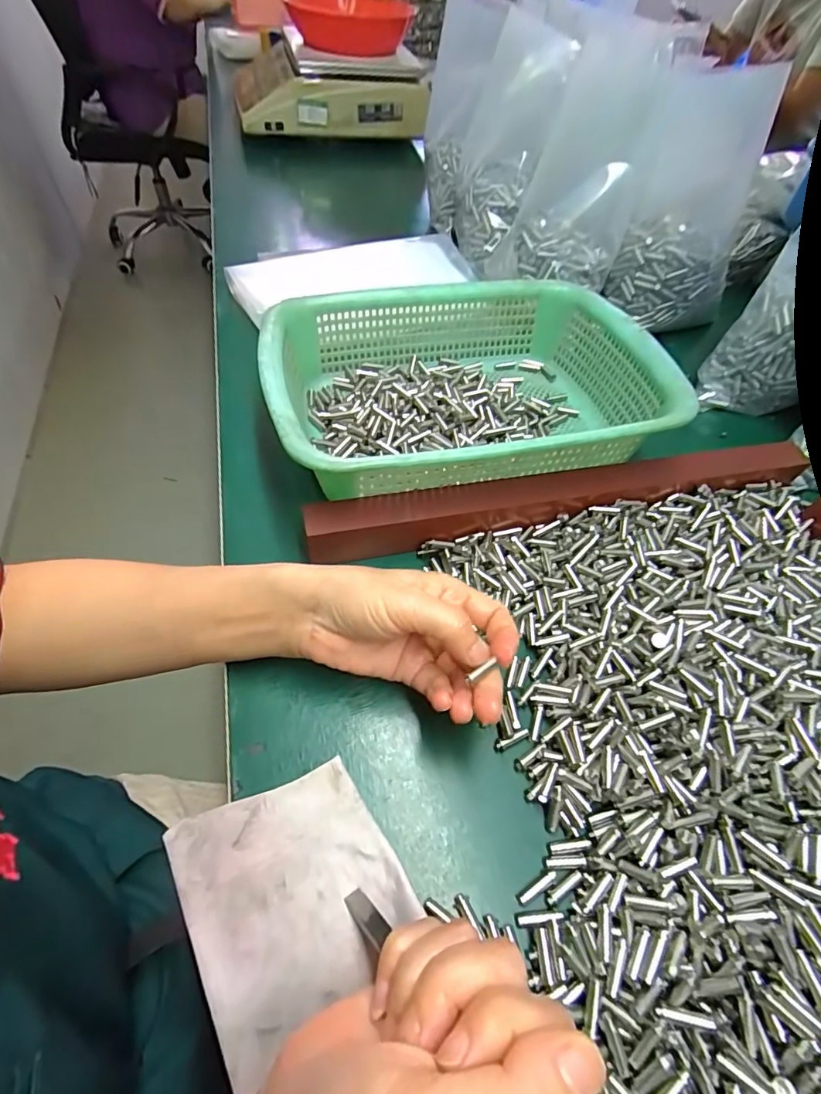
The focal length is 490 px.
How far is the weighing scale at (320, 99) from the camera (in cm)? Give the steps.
Edges: (234, 86), (430, 95)
Physical size ~ 36.7 cm
Apparent size = sqrt((430 - 234)**2 + (95 - 86)**2) = 196 px
Distance = focal length * physical size / apparent size = 490 * 36.7 / 196 = 91.8 cm
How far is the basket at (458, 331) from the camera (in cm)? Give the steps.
Edges: (267, 411), (674, 361)
Physical size ~ 33.0 cm
Apparent size = sqrt((674 - 267)**2 + (411 - 361)**2) = 410 px
Distance = focal length * physical size / apparent size = 490 * 33.0 / 410 = 39.4 cm
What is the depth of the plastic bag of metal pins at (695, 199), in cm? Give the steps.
Edges: (730, 67), (652, 334)
Physical size ~ 27.5 cm
Apparent size = sqrt((730 - 652)**2 + (334 - 67)**2) = 278 px
Distance = focal length * physical size / apparent size = 490 * 27.5 / 278 = 48.5 cm
